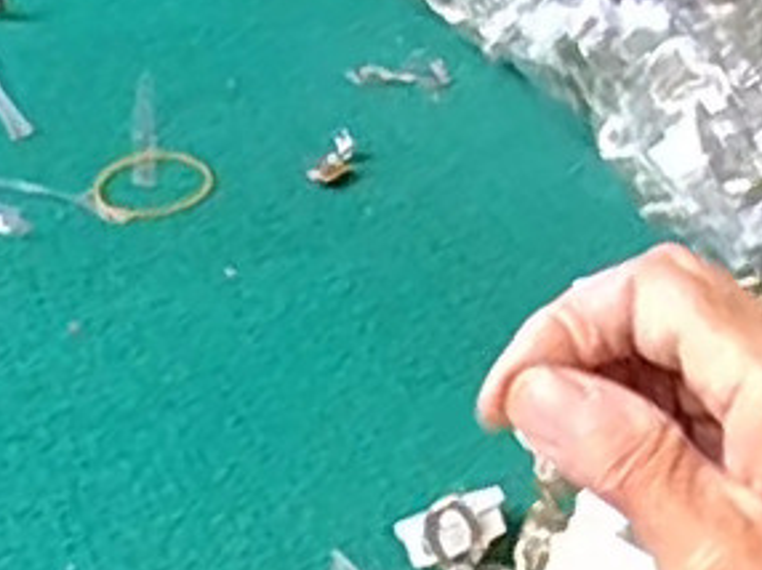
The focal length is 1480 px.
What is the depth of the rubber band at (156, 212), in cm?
55.8
